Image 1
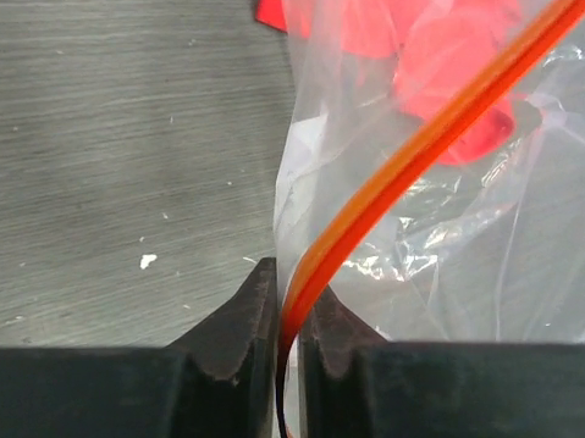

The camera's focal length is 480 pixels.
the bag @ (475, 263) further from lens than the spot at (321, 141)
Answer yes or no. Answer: Yes
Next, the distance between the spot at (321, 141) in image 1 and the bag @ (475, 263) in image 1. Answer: Approximately 0.187 m.
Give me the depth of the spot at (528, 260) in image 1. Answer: Looks like 0.460 m.
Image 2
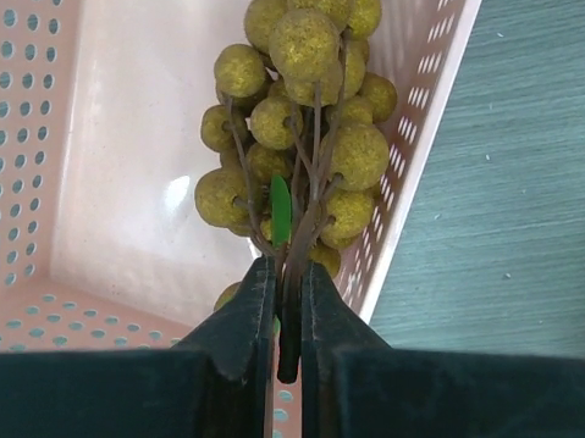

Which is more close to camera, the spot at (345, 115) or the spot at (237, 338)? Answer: That's the spot at (237, 338).
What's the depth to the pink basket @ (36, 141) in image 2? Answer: 0.267 m or so.
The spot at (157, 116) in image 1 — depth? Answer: It's roughly 0.272 m from the lens.
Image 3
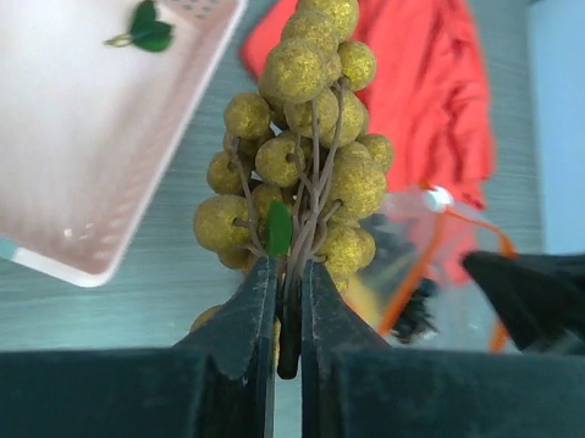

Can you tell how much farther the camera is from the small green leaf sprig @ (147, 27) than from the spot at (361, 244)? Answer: The small green leaf sprig @ (147, 27) is 0.272 m farther back.
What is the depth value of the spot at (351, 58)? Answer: The camera is 0.192 m from the spot at (351, 58).
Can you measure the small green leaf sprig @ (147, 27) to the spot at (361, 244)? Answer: Estimated: 0.373 m.
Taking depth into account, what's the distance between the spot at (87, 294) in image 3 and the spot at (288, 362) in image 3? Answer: Looks like 0.341 m.
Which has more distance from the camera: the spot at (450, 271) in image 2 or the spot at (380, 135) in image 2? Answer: It's the spot at (450, 271) in image 2.
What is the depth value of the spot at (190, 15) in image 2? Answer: About 0.264 m from the camera.
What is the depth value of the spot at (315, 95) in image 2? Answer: It's 0.168 m away.
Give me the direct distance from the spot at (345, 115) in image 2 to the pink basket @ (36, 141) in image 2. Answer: Straight line: 0.181 m.
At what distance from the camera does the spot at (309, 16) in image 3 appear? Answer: Approximately 0.175 m.
